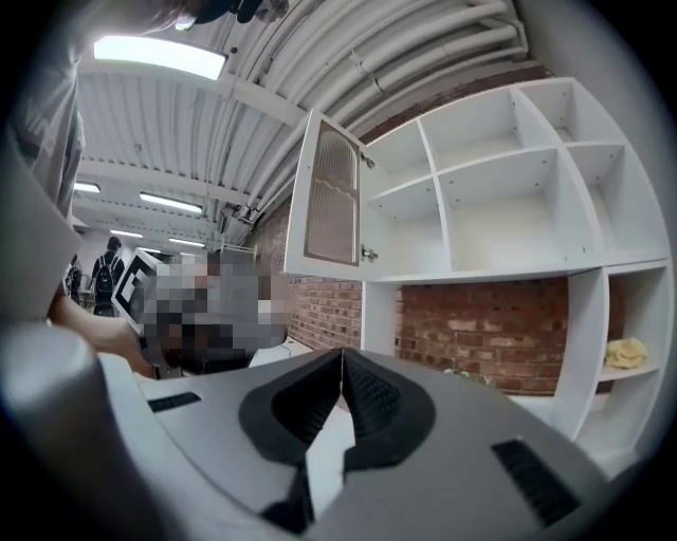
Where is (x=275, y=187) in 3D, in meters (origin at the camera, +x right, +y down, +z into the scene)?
(-0.848, -1.071, 1.846)

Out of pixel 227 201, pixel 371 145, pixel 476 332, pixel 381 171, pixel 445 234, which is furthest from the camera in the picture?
pixel 227 201

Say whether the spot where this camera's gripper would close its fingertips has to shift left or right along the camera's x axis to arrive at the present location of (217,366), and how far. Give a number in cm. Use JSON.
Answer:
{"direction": "left", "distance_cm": 13.3}

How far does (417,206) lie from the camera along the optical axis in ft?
1.945

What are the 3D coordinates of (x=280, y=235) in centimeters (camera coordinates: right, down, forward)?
(-82.2, -48.0, 207.2)

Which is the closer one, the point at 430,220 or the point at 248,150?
the point at 430,220

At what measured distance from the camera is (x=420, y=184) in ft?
1.516

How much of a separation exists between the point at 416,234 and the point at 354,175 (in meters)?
0.363

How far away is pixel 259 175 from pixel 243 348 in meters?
2.782

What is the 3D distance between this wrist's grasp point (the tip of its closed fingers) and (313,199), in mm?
431

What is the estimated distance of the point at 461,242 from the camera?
0.535m

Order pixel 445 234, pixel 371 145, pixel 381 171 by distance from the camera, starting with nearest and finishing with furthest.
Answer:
pixel 445 234 < pixel 371 145 < pixel 381 171

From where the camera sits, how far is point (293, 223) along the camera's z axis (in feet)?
1.286

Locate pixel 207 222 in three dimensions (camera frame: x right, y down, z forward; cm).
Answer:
(-356.0, -128.1, 344.7)

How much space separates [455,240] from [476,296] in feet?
0.802

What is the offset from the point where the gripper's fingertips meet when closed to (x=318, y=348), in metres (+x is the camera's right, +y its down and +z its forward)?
(-0.169, 0.563, 1.075)

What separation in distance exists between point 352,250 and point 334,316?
699mm

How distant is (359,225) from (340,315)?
0.692 meters

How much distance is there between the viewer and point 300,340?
4.563ft

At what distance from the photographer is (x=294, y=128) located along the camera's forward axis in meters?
1.175

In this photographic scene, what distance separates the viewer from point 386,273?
2.117ft

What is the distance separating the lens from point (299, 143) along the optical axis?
4.766ft

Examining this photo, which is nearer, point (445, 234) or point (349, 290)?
point (445, 234)

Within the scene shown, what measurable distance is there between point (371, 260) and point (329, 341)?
79.1 cm

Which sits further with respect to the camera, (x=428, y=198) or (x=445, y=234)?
(x=428, y=198)

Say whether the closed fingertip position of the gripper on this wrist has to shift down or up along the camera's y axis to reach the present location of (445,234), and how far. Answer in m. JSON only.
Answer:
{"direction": "up", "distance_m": 0.149}

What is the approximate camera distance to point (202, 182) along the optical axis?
80.48 inches
